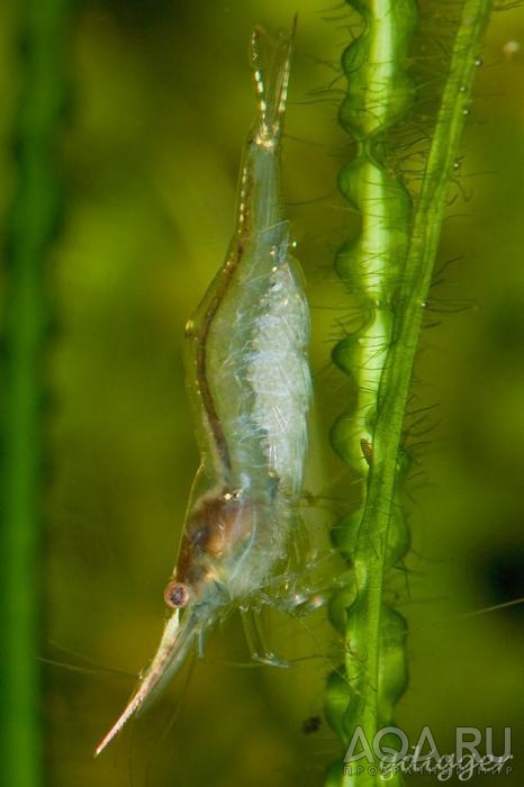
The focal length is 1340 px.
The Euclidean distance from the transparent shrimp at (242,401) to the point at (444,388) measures 1.2 cm.
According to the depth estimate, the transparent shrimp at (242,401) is 5.3 cm from the camera.
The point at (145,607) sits 6.3 cm from the camera.
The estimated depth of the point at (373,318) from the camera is 4.5 cm.
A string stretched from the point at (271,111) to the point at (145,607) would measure 2.5 cm.
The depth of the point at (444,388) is 6.0 cm.
